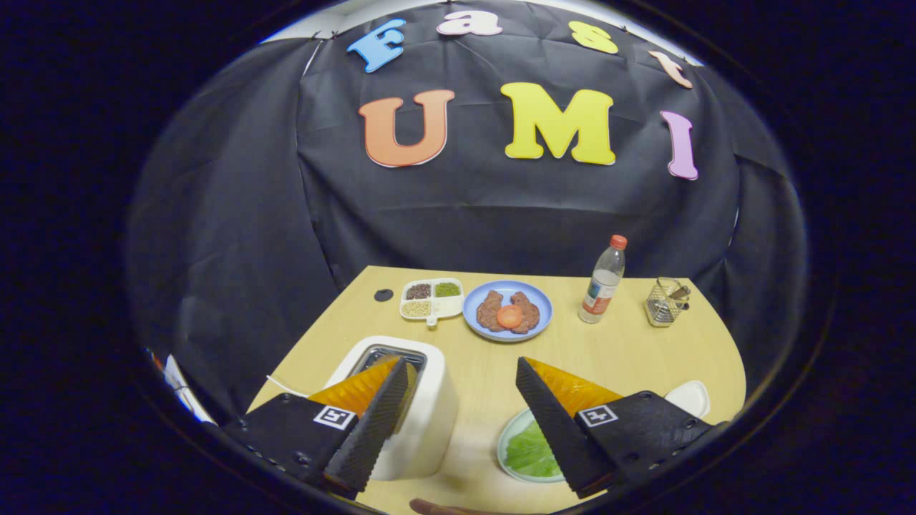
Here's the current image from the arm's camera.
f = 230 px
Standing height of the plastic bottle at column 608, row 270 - 23.6 centimeters
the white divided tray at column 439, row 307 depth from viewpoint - 53.8 centimeters
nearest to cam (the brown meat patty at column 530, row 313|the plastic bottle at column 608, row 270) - the plastic bottle
